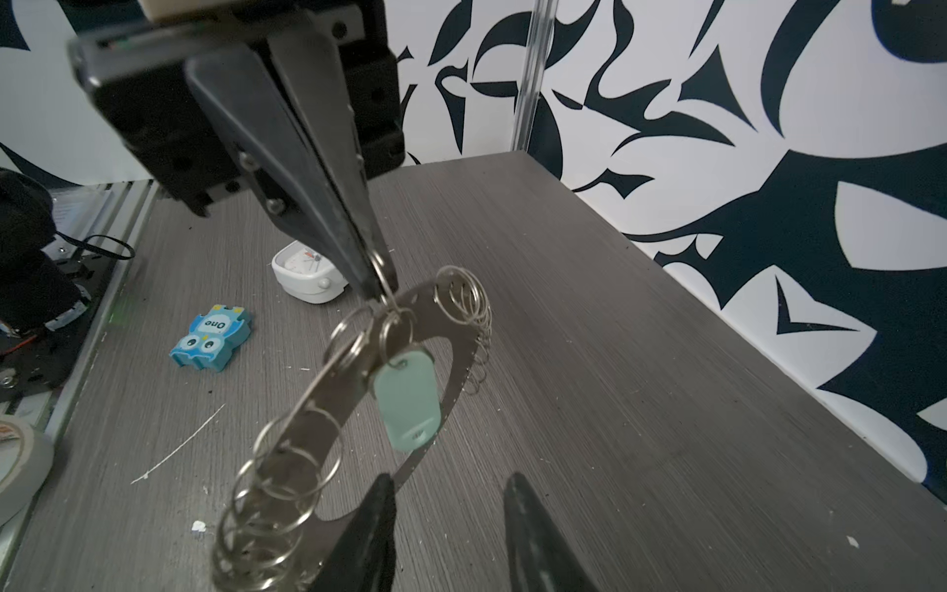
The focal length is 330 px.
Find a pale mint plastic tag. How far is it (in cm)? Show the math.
Pixel: (408, 406)
Endpoints: (377, 405), (438, 395)
Span in pixels = sqrt((438 - 377)**2 + (405 - 395)**2) = 62 px
Physical span ~ 2.2 cm
Distance = focal length * physical span / span in pixels = 330 * 2.2 / 62 = 11.7 cm
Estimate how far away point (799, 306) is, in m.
0.383
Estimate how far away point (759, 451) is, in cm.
31.5
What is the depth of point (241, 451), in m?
0.289
